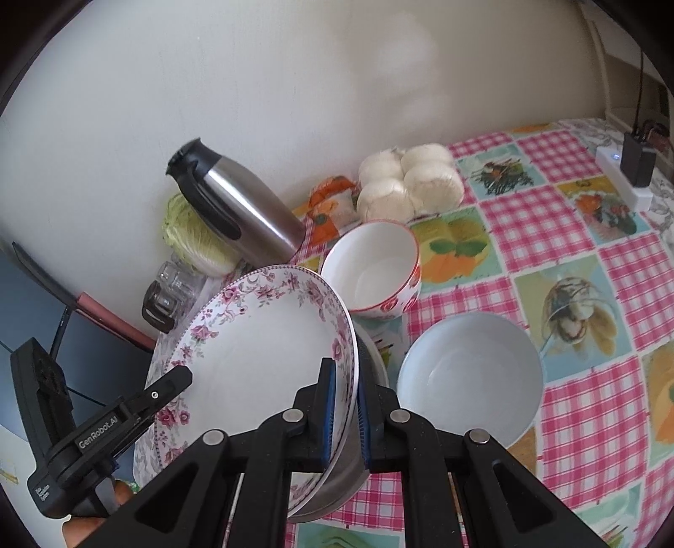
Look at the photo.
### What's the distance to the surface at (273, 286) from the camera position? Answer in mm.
Roughly 192 millimetres.

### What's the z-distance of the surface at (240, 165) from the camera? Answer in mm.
Roughly 365 millimetres.

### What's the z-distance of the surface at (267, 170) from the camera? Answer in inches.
Roughly 19.7 inches.

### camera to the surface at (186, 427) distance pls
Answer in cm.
Roughly 16.5 centimetres.

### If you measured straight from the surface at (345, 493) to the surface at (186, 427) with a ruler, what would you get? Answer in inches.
Roughly 5.5 inches.

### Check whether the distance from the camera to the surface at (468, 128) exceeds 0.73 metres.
Nope.

